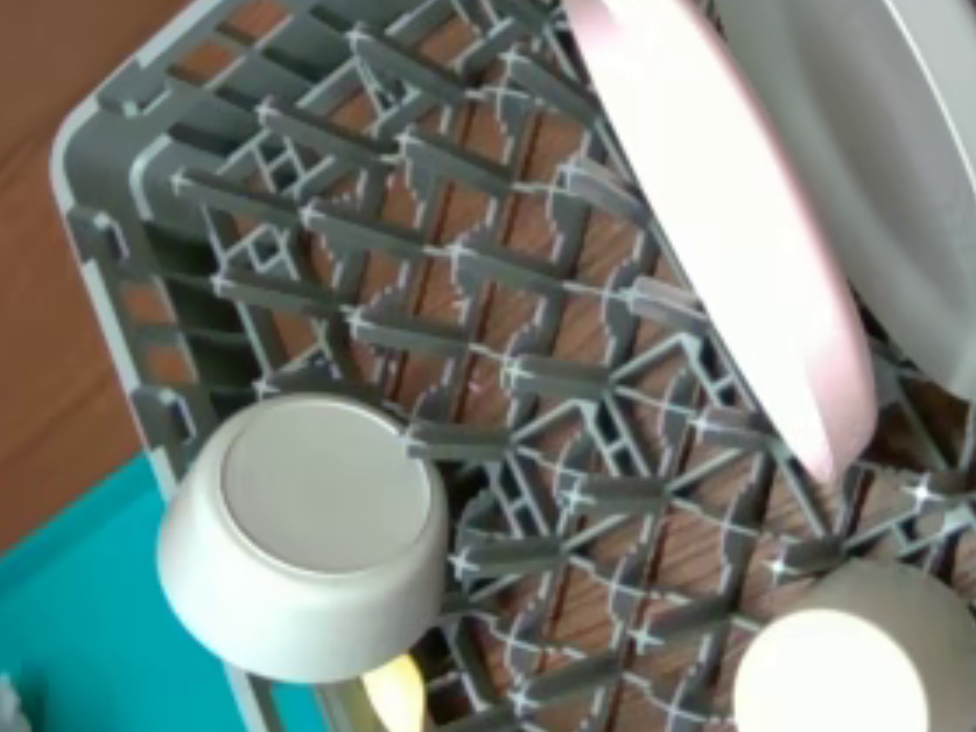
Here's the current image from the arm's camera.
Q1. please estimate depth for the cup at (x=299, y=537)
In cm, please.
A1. roughly 41.8 centimeters

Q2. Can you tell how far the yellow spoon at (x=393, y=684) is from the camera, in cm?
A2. roughly 47.2 centimeters

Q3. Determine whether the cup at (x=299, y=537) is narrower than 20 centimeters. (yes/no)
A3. yes

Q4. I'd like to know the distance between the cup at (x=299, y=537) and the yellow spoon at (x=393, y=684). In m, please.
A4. roughly 0.092 meters

